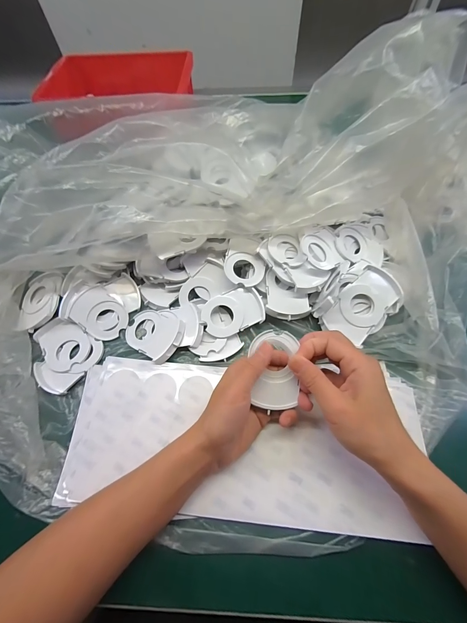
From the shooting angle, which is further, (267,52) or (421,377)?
(267,52)

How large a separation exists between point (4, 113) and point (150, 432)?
44.3 centimetres

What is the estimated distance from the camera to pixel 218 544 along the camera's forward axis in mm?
250

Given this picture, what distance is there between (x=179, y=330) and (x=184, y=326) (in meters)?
0.010

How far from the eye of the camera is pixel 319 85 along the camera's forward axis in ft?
1.050

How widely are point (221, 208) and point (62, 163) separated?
20.2 centimetres

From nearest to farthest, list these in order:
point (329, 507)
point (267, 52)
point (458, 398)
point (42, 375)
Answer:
1. point (329, 507)
2. point (458, 398)
3. point (42, 375)
4. point (267, 52)

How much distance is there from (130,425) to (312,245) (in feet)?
1.007

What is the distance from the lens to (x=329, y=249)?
1.186 ft

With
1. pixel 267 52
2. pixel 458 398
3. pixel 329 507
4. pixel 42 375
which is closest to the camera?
pixel 329 507

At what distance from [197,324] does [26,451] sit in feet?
0.724

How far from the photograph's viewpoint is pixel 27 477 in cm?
27.6

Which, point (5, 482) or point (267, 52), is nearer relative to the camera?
point (5, 482)

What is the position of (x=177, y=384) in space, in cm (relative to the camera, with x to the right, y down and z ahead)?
(-6.6, 8.5, 31.8)

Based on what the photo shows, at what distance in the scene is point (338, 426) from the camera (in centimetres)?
22.2

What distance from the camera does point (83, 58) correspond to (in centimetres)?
57.8

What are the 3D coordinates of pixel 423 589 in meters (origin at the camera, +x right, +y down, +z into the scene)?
(0.159, 0.232, 0.226)

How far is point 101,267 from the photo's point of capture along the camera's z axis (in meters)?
0.373

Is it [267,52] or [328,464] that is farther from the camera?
[267,52]

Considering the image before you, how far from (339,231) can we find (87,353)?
37.1 cm

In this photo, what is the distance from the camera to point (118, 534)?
0.709 ft

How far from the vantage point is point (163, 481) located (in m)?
0.232

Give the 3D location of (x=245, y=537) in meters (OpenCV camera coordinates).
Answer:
(0.011, 0.211, 0.252)
